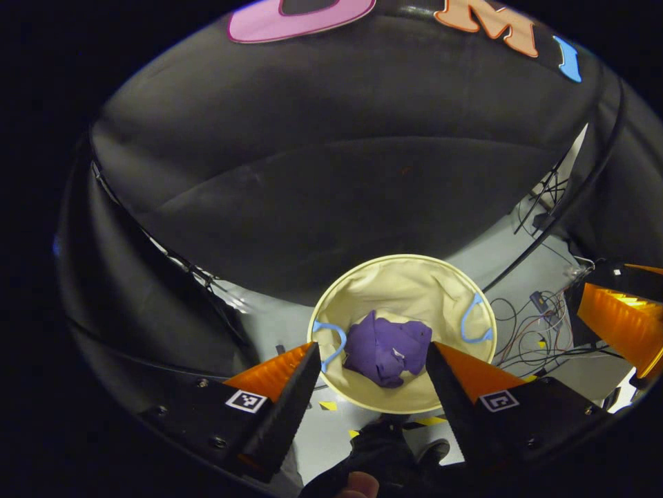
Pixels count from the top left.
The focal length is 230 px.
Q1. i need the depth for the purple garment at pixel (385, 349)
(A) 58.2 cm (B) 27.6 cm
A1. (A)

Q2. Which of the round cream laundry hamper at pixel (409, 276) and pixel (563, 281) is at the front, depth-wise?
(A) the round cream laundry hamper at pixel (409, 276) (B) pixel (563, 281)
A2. (A)

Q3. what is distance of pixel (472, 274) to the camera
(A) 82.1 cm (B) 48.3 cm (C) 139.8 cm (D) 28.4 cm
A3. (A)

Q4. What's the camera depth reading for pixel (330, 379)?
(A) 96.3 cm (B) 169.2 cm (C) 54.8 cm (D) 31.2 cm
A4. (D)

